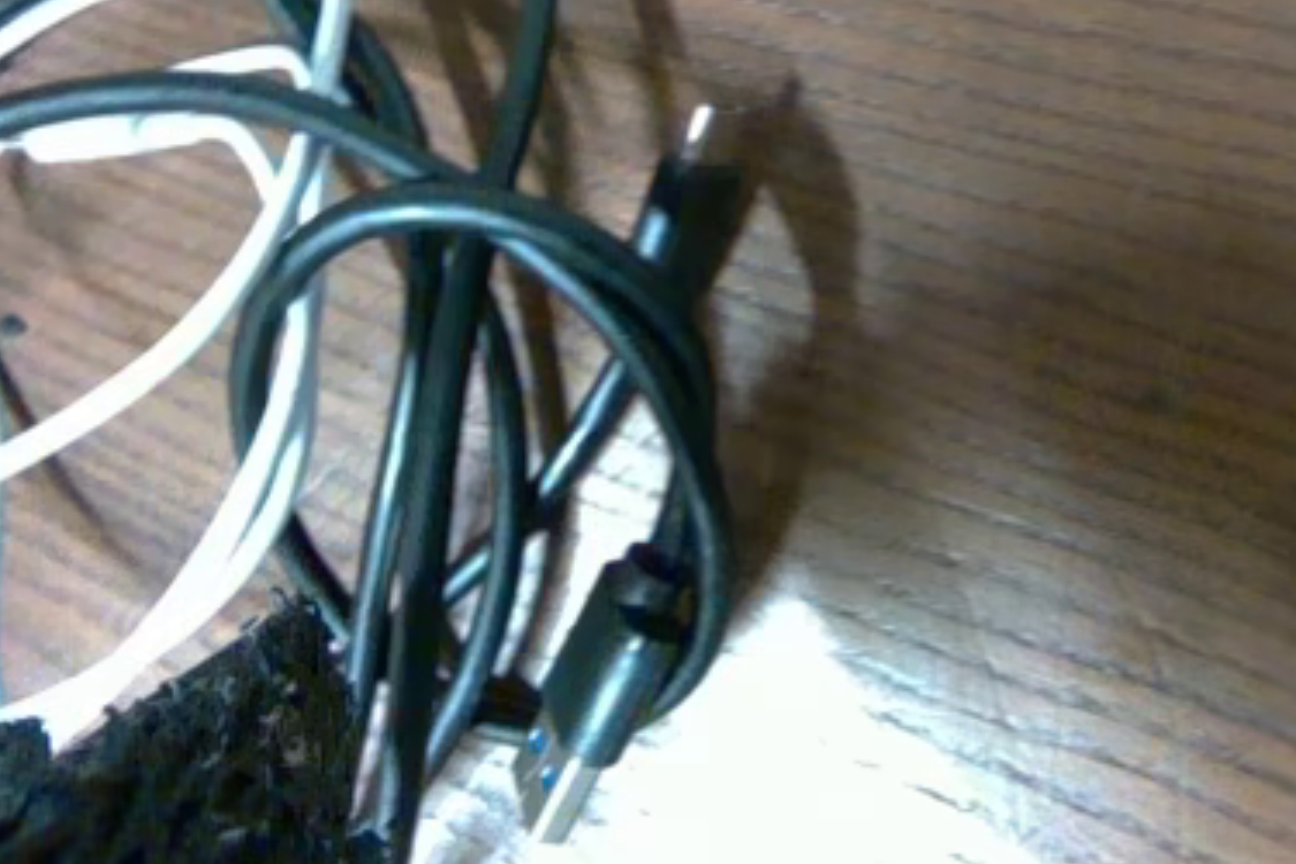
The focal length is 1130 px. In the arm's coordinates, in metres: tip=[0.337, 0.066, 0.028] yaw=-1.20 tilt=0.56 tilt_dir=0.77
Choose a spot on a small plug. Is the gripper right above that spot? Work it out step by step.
Small plug: pixel (623, 644)
Where the gripper would land: (887, 595)
Gap right in the picture ≈ -0.026 m
Gap up in the picture ≈ -0.003 m
Picture right, in the arm's axes = (cos(yaw), sin(yaw)) = (cos(-1.20), sin(-1.20)) = (0.362, -0.932)
Picture up, in the arm's axes = (-sin(yaw), cos(yaw)) = (0.932, 0.362)
Move = gap right × picture right + gap up × picture up = -0.026 × (0.362, -0.932) + (-0.003) × (0.932, 0.362) = (-0.012, 0.023) m
Target = tip + move = (0.337, 0.066) + (-0.012, 0.023) = (0.325, 0.089) m
Length of the move = √((-0.012)² + 0.023²) = 0.026 m
Lined up (within 0.02 m)? 0.026 ≥ 0.02, so no
